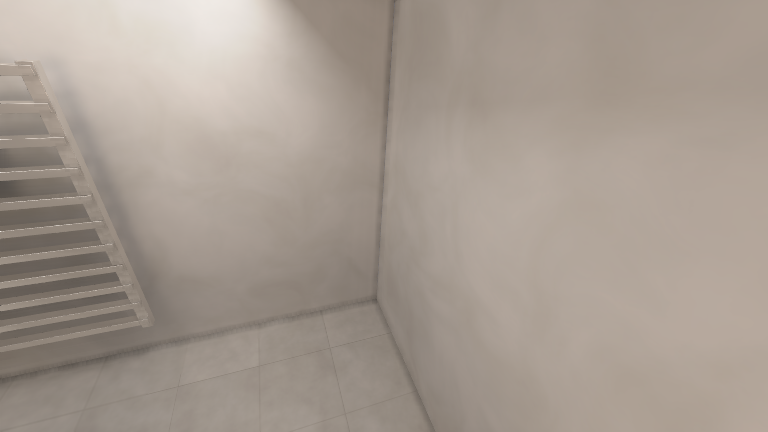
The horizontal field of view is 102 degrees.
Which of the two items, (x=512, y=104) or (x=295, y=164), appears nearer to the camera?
(x=512, y=104)

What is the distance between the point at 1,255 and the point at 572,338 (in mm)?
2250

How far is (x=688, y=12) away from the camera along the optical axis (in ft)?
1.681

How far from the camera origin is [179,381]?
1896 millimetres

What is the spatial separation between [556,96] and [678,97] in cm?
25.5

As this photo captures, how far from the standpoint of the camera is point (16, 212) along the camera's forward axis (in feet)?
4.830

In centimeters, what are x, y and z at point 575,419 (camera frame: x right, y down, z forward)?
(50.1, 53.2, 82.6)

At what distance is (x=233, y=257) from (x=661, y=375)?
1997mm

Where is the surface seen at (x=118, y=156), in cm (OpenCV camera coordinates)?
(-125.9, -28.2, 149.6)

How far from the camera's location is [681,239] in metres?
0.559

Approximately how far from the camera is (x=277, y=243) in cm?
201.5

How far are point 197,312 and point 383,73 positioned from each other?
189.7cm

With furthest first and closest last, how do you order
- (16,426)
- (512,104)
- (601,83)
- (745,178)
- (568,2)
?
(16,426), (512,104), (568,2), (601,83), (745,178)

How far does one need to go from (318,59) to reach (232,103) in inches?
18.70

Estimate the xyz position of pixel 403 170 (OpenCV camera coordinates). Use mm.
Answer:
(106, -247, 1714)

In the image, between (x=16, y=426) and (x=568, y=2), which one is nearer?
(x=568, y=2)

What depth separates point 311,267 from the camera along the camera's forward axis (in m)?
2.199

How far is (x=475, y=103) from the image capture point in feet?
3.473

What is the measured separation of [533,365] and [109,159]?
196.3cm

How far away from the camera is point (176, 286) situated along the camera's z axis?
75.96 inches

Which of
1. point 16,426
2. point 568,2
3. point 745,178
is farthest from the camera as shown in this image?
point 16,426

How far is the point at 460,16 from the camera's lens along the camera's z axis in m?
1.078

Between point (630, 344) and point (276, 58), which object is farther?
point (276, 58)
